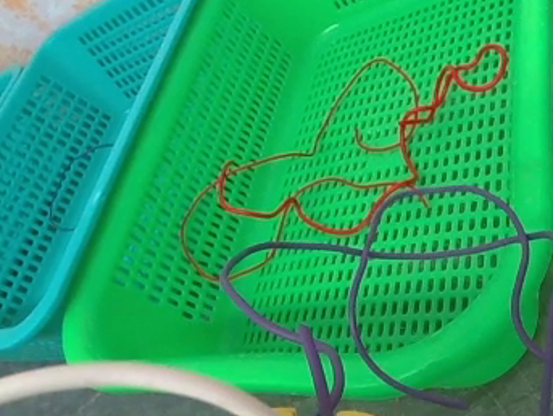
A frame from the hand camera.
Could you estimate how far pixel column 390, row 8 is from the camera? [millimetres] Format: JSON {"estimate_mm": 485}
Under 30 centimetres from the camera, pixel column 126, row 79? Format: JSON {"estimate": false}
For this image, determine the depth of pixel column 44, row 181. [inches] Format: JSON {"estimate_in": 24.2}
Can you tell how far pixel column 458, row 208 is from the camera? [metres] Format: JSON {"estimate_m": 0.341}
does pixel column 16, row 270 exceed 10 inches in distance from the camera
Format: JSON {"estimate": true}
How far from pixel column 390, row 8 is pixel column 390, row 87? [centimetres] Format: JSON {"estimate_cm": 9.0}
